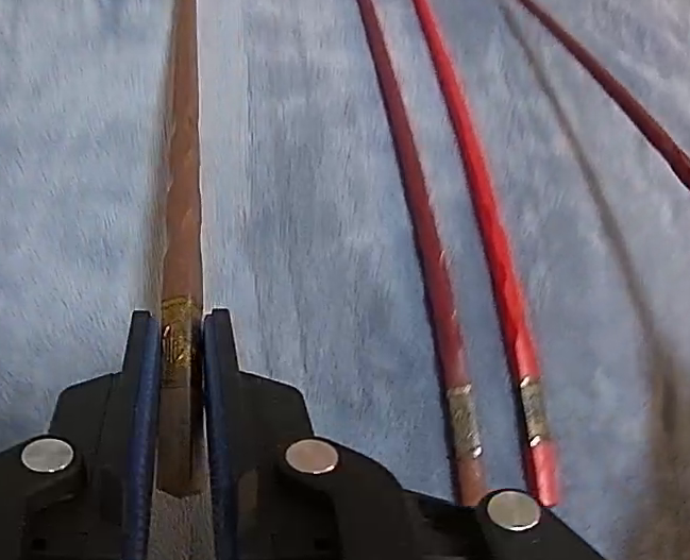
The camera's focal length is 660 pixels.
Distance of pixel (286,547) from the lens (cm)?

7.6 centimeters.

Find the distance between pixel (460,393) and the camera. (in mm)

185 millimeters.

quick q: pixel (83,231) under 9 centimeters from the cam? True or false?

False.

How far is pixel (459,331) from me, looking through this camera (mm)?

194 millimeters.

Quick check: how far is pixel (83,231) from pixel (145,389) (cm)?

8.9 centimeters.

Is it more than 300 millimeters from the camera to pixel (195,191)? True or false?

False.

